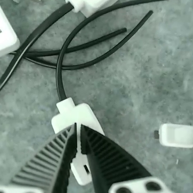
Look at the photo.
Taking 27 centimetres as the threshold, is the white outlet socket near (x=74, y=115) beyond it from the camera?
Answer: no
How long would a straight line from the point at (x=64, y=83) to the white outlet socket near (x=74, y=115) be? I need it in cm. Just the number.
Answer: 2.8
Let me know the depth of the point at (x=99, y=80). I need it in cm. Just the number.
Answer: 14.7
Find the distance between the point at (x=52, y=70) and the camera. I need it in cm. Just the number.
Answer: 14.0
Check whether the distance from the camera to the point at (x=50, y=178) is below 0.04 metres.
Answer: no
